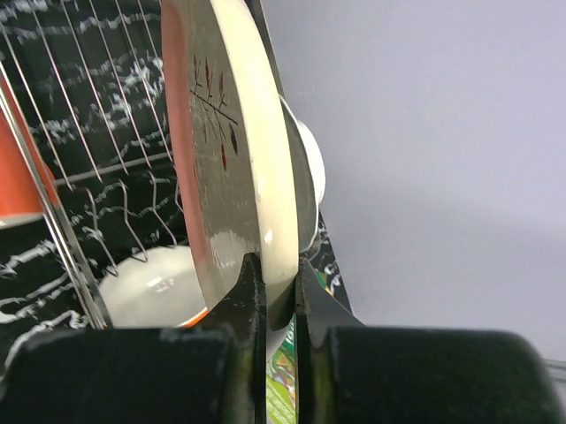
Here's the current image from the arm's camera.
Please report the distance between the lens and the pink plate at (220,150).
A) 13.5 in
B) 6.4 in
B)
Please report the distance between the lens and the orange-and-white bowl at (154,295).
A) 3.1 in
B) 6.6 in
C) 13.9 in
C)
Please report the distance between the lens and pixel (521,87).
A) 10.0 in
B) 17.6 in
B)
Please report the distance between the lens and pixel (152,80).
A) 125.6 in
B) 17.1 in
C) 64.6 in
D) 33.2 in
B)
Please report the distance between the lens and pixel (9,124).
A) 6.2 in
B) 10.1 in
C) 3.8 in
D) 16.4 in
B)
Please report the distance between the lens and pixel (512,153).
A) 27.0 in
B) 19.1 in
B)
